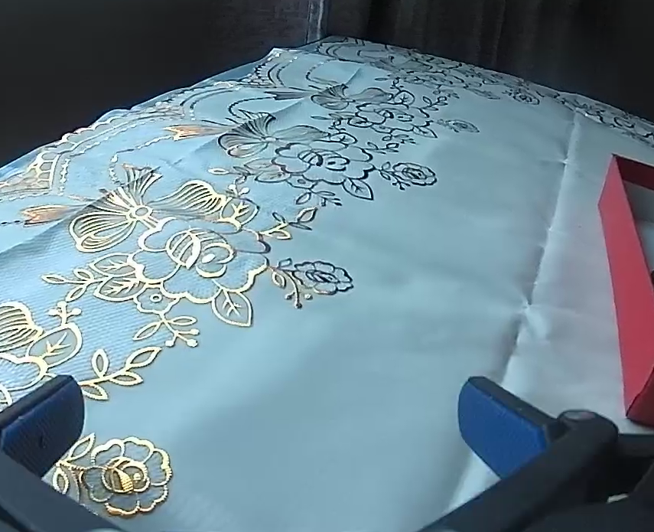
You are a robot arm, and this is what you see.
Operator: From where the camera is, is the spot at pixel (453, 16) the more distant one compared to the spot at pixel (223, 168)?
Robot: yes
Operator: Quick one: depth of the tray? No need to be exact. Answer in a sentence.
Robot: The tray sits about 24 cm away.
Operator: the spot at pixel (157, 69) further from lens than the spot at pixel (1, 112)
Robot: yes
